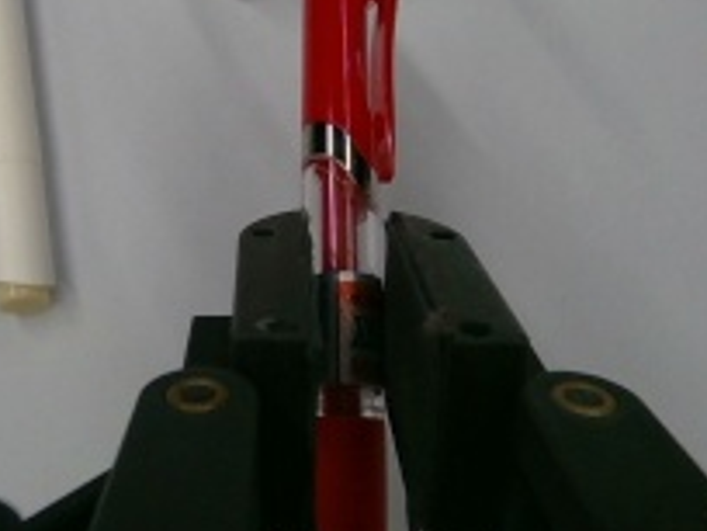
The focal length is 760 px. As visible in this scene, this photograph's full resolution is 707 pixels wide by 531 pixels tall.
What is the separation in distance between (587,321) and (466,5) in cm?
7.8

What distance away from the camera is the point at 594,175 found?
0.548 ft

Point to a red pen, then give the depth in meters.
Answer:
(344,26), 0.098 meters

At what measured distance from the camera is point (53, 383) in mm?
141

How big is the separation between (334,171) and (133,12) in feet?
0.331

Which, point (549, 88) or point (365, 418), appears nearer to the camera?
point (365, 418)

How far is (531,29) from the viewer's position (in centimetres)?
17.8

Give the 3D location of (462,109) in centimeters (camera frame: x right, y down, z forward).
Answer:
(2.4, -3.5, 16.9)

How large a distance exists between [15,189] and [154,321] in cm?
3.8

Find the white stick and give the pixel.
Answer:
[1, 64]

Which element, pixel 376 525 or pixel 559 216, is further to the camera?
pixel 559 216

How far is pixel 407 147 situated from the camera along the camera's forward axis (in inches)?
6.48

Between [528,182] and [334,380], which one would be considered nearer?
[334,380]

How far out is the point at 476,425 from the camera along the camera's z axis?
0.231 ft

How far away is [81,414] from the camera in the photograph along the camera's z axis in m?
0.139

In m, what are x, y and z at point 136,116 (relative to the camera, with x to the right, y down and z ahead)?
(-0.048, -0.033, 0.160)

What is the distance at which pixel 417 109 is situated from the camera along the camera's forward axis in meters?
0.168

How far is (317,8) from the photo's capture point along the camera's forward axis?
100mm

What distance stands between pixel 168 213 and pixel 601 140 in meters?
0.095
